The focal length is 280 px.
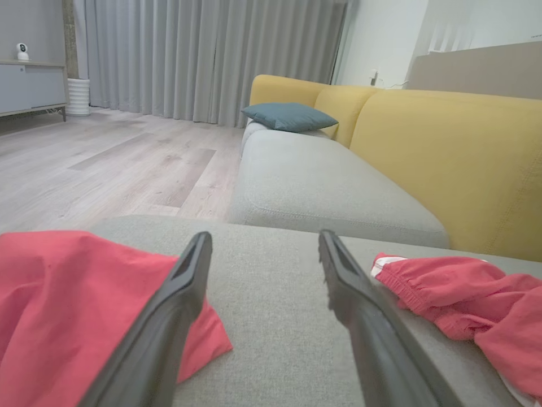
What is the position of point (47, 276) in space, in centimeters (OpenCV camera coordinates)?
(-13.7, 4.4, 15.9)

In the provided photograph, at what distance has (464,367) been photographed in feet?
0.844

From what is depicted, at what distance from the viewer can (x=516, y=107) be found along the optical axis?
67.6 centimetres

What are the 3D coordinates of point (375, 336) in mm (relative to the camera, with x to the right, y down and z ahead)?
(25, 32, 65)

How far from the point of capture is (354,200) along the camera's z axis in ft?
2.370

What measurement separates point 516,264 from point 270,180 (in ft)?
1.851

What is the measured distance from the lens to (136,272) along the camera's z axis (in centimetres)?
18.4

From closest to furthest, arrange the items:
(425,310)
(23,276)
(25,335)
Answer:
1. (25,335)
2. (23,276)
3. (425,310)

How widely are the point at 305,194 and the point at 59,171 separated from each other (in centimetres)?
146.7

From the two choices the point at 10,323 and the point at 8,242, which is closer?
the point at 10,323

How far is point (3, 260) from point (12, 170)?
66.54 inches

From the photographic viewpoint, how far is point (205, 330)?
235mm

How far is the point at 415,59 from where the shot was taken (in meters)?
1.682

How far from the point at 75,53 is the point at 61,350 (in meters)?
3.523

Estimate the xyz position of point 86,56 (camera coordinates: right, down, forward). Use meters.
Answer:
(-2.202, -1.758, 3.212)

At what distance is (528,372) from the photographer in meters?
0.209

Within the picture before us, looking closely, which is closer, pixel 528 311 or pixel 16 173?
pixel 528 311

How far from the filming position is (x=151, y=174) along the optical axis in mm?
1621

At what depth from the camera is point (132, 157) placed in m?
1.860

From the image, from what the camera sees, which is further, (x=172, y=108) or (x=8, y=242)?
(x=172, y=108)

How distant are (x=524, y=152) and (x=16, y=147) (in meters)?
2.457

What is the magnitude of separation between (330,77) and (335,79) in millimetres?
219

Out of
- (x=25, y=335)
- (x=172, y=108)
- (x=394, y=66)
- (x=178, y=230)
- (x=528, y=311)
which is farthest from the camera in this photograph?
(x=172, y=108)
